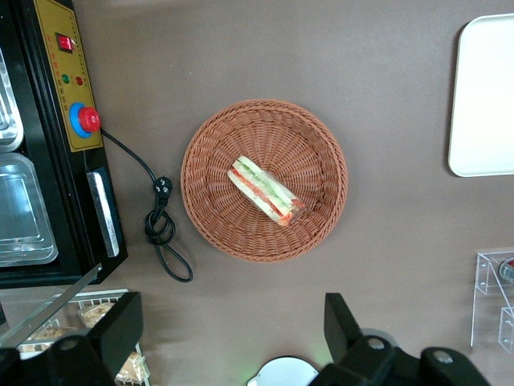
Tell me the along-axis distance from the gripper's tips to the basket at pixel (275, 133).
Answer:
42.3 cm
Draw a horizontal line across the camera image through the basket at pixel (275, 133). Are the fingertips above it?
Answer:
no
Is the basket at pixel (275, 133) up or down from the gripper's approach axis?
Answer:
up
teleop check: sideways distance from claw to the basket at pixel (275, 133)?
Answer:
4.5 cm to the right
